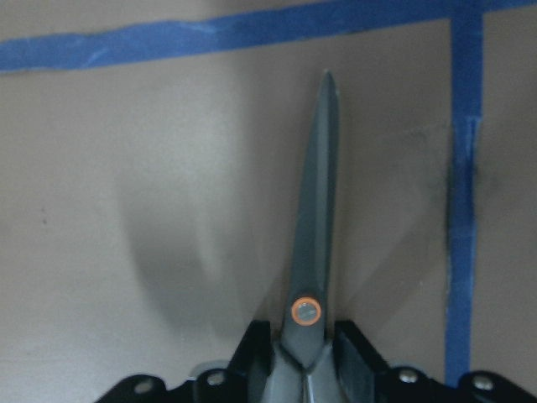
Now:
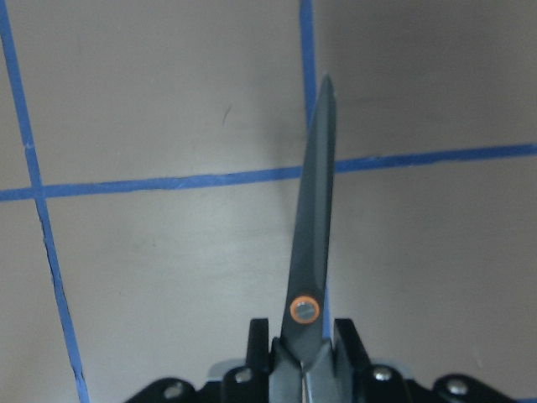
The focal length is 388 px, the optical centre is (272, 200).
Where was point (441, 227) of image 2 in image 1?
out of view
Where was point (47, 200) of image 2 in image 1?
out of view
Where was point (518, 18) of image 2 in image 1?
out of view
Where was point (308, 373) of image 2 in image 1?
moved
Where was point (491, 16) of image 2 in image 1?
out of view
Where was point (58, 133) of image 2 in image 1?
out of view
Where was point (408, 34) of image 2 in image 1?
out of view
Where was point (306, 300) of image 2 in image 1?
moved
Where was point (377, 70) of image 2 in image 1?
out of view
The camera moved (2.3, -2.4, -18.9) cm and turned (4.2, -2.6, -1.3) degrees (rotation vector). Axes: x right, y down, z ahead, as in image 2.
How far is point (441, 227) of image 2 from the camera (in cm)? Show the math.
Match in image 1: out of view, so can't triangulate
Estimated depth ≈ 31.6 cm
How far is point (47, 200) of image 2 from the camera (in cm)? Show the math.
Match in image 1: out of view, so can't triangulate
Estimated depth ≈ 32.5 cm
